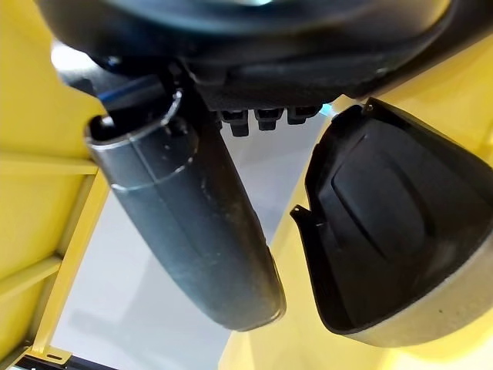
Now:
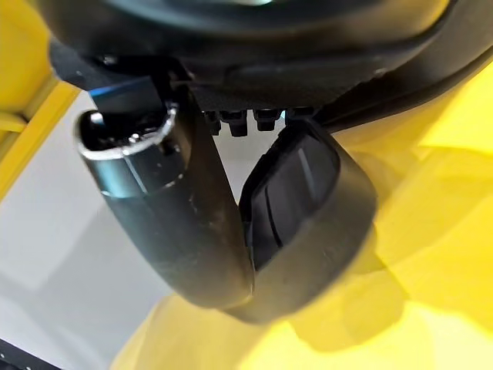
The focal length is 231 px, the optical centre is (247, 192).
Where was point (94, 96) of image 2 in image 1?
on the gripper
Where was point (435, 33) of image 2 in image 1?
on the gripper
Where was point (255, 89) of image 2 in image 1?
on the gripper
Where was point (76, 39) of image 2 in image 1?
on the gripper
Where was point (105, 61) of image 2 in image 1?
on the gripper
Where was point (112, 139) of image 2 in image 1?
on the gripper
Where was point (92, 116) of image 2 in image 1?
on the gripper
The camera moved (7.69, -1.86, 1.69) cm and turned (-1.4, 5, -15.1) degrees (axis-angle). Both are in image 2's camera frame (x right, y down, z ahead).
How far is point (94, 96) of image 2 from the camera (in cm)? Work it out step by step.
In image 1: it moves with the camera, so can't triangulate
Depth by eye ≈ 5.5 cm
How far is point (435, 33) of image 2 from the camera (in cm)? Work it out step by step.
In image 1: it moves with the camera, so can't triangulate
Depth by eye ≈ 4.8 cm
